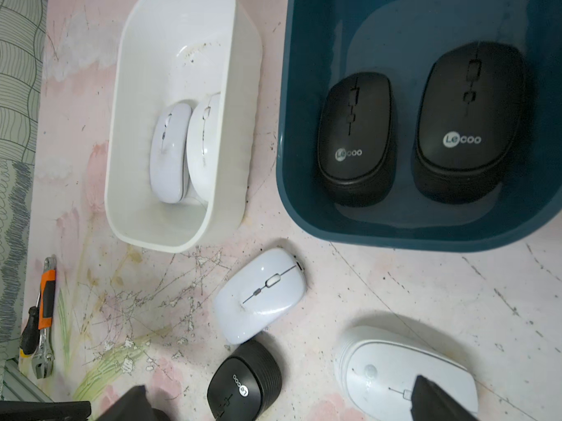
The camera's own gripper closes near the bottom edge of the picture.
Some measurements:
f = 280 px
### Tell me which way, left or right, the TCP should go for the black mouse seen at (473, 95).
Right.

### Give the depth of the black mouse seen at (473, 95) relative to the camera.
17.7 cm.

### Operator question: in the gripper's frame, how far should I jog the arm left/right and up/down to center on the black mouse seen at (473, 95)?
12.3 cm right, 8.7 cm up.

